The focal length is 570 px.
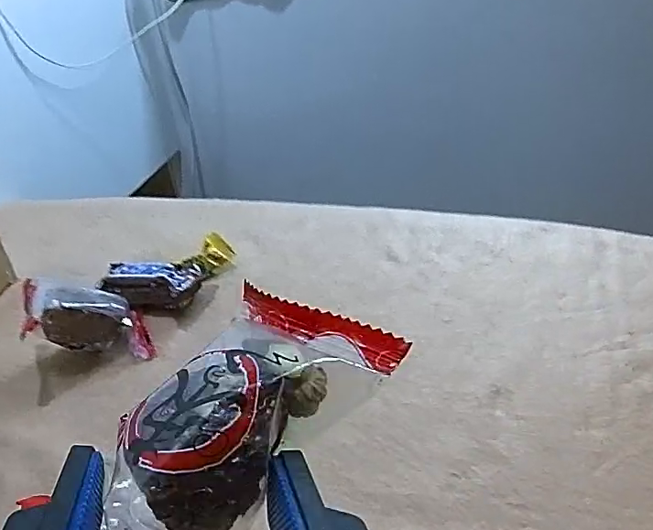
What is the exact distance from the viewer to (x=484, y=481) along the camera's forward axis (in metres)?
0.215

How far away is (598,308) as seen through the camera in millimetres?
297

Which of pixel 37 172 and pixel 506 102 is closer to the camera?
pixel 37 172

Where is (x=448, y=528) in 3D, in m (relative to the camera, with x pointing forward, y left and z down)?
(0.198, -0.052, 0.098)

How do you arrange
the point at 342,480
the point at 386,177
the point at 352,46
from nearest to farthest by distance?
the point at 342,480
the point at 352,46
the point at 386,177

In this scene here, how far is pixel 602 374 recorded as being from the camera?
0.257 m

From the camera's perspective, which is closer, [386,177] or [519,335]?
[519,335]

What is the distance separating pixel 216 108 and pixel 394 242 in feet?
1.868

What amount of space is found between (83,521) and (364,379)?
0.257 feet

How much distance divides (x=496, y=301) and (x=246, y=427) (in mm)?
228

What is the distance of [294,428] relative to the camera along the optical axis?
4.92 inches

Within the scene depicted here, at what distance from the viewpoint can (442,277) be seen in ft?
1.084

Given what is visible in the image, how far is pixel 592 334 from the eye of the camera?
28.1 cm

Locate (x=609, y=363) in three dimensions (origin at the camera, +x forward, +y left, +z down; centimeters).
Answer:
(26.2, -14.8, 4.5)

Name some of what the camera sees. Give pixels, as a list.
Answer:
- clear red-ended cake packet (213, 448)

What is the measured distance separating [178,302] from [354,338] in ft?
0.651

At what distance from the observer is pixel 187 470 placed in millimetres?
103

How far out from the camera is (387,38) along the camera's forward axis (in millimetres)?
722
